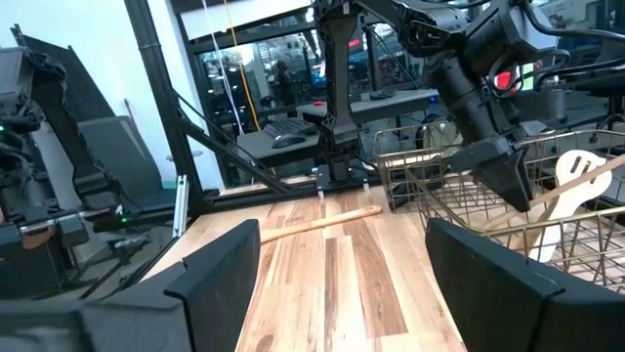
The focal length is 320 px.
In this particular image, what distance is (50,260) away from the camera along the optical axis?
223.6cm

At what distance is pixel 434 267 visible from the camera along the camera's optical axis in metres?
0.10

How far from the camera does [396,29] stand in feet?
1.43

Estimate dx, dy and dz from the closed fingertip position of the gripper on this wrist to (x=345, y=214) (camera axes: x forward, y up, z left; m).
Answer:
(0.504, -0.056, -0.040)

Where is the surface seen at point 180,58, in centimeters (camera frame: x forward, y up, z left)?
(355.7, 133.1, 157.3)

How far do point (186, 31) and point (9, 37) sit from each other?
1687 mm

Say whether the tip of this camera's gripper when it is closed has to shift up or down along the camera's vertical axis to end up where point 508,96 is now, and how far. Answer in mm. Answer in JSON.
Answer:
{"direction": "up", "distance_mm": 109}

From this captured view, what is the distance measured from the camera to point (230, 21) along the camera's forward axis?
3.59 meters

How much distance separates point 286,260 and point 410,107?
0.85 metres

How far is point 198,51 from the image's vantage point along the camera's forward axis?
3.59m

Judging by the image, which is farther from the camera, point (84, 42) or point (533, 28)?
point (84, 42)

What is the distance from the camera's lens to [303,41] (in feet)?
12.55

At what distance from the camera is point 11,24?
2.33 meters

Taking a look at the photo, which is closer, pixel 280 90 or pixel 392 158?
pixel 392 158

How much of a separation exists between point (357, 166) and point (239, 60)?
3388mm

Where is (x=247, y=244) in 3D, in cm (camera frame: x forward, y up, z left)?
(9.0, -2.0, 2.0)

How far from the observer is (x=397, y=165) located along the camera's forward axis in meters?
0.58

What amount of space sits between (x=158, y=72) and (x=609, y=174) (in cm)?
80.6

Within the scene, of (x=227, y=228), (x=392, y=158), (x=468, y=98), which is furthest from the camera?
(x=227, y=228)

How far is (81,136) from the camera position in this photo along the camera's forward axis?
2.411ft

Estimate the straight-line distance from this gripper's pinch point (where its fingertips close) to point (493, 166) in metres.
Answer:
0.31

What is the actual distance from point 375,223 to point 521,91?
0.991 feet

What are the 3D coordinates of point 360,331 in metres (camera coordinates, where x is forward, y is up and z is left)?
(0.331, -0.164, -0.044)

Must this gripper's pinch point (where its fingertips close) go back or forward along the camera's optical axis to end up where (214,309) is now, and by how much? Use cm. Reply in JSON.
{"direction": "back", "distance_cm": 4.0}

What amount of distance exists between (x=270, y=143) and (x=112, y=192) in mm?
550

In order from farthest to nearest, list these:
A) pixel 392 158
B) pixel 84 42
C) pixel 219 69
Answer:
pixel 219 69, pixel 84 42, pixel 392 158

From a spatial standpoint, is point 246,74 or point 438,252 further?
point 246,74
